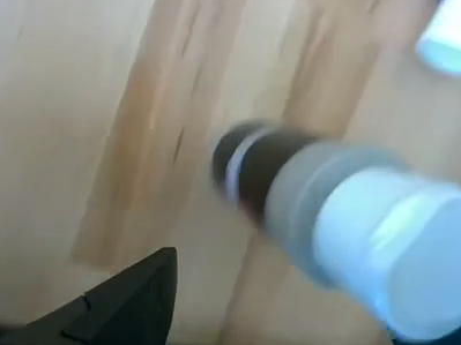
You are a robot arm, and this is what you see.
the white-capped bottle at (355, 238) offset from fingertips: 9 millimeters right, 28 millimeters up, 39 millimeters back
